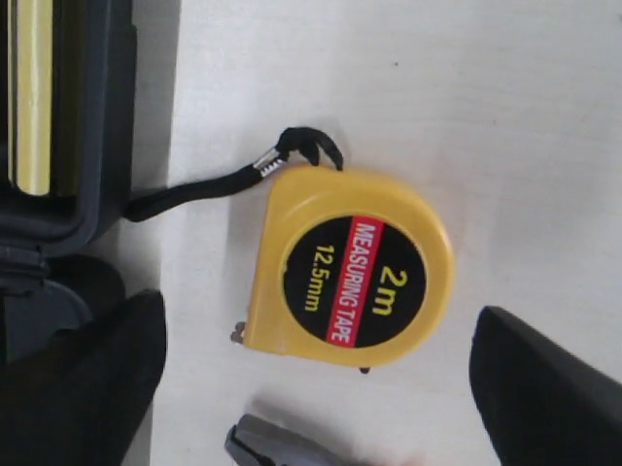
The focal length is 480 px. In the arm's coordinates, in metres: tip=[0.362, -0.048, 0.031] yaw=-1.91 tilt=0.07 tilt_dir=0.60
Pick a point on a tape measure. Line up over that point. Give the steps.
Tape measure: pixel (354, 268)
Where the gripper would land: (318, 309)
Offset right in the picture ≈ 0.010 m
Offset up in the picture ≈ 0.013 m
Picture right, in the arm's axes = (cos(yaw), sin(yaw)) = (cos(-1.91), sin(-1.91)) = (-0.333, -0.943)
Picture up, in the arm's axes = (-sin(yaw), cos(yaw)) = (0.943, -0.333)
Move = offset right × picture right + offset up × picture up = 0.010 × (-0.333, -0.943) + 0.013 × (0.943, -0.333) = (0.009, -0.014) m
Goal = tip + move = (0.362, -0.048) + (0.009, -0.014) = (0.371, -0.062) m
Length of the move = √(0.009² + (-0.014)²) = 0.017 m
Lined up already (within 0.02 m)? 0.017 < 0.02, so yes
